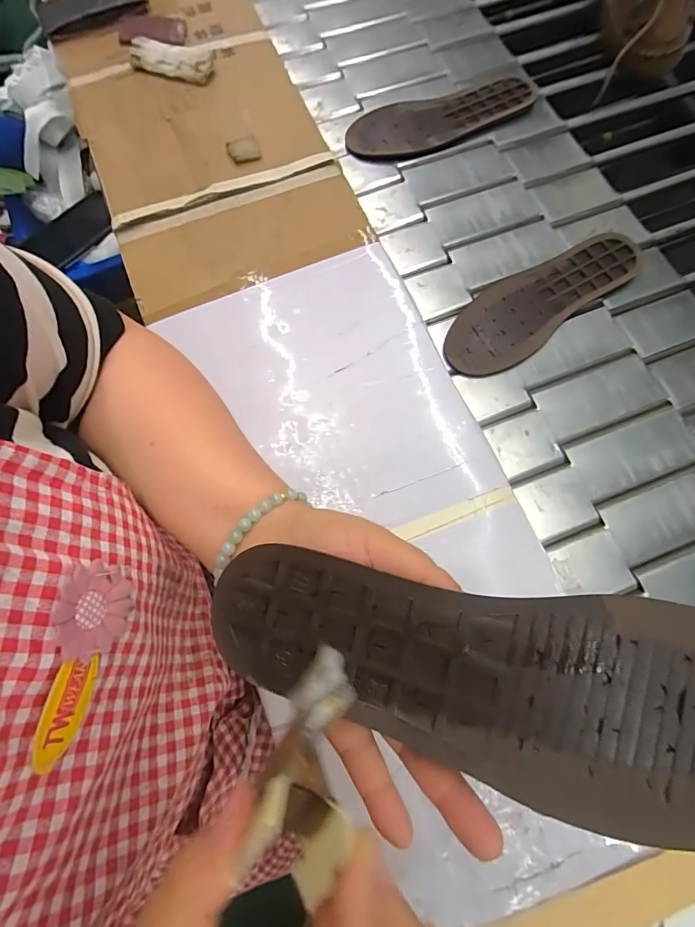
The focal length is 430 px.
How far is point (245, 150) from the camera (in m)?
0.467
